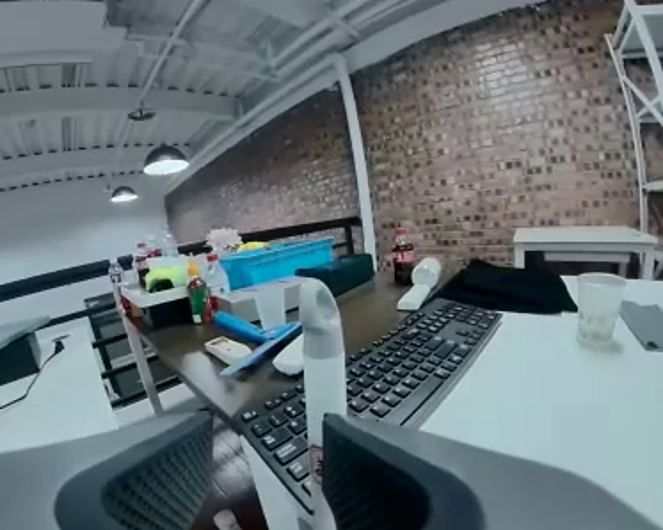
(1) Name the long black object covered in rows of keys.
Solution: A computer keyboard
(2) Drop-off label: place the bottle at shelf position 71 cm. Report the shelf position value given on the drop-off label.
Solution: 71 cm
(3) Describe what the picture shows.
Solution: A gripper is around a white bottle at a cluttered desk with a black keyboard, a clear cup, drink bottles and a blue bin, in a room with a brick wall and hanging lamps.
(4) If I'm looking through this camera, how far away is the spot near (319,353)? Use centimetres.
Solution: About 12.4 centimeters
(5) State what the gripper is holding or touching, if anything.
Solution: A white bottle with a curved top, between the jaws
(6) Is the spot at (434,479) more than 10 centimeters from where the picture was taken? Answer yes or no.
Solution: No
